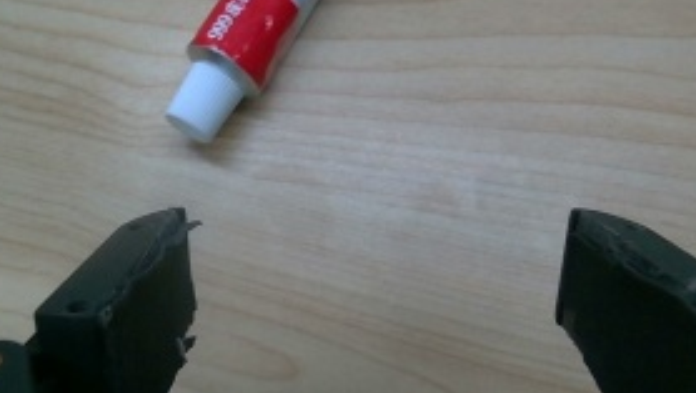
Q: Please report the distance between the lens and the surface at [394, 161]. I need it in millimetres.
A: It's roughly 150mm from the lens.
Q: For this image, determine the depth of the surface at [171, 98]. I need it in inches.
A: 5.9in.
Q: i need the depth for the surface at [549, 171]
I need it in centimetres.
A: Approximately 15.2cm.
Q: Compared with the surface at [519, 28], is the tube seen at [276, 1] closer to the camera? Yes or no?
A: Yes
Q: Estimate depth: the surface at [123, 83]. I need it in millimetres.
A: About 151mm.
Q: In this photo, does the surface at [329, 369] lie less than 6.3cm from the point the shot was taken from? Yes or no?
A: No
